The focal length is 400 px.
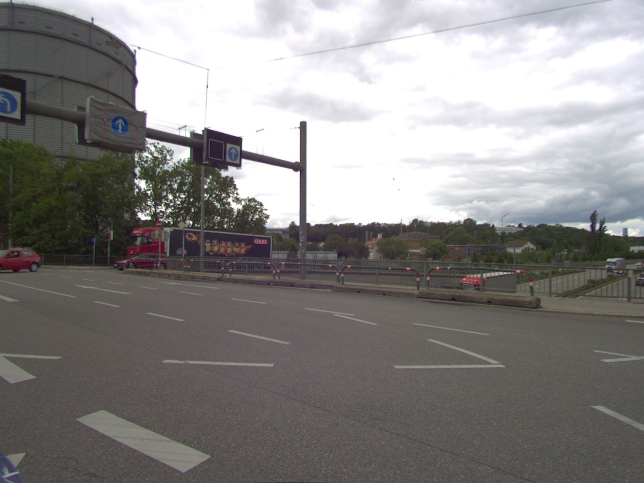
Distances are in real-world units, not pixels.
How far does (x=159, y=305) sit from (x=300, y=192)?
407 inches

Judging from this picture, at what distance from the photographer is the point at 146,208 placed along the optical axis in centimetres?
4658

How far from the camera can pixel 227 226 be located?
49.4 m

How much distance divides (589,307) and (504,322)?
3.83 m

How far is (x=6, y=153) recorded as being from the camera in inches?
1701

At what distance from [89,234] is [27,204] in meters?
8.16

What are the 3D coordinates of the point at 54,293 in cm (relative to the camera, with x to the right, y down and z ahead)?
(-1016, 191, 1467)

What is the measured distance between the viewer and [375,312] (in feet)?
35.3

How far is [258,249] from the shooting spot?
151 feet

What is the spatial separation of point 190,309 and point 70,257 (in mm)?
36596

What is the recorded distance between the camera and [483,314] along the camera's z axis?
10728 mm

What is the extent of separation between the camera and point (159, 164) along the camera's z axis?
4753 centimetres

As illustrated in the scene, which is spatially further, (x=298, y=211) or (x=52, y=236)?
(x=52, y=236)

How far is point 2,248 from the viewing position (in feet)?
152

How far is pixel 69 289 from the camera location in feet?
54.2

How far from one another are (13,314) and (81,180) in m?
35.7

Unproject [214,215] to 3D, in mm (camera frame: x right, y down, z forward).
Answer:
(-13915, -3215, 51194)

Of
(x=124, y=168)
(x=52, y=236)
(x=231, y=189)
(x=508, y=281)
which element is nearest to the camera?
(x=508, y=281)

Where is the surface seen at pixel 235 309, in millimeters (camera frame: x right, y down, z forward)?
(-2412, 1829, 11024)

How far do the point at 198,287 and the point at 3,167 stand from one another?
41.6 meters

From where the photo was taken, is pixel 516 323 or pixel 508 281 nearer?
pixel 516 323

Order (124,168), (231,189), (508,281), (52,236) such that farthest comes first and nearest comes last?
(231,189)
(124,168)
(52,236)
(508,281)

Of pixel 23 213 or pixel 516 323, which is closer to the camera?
pixel 516 323
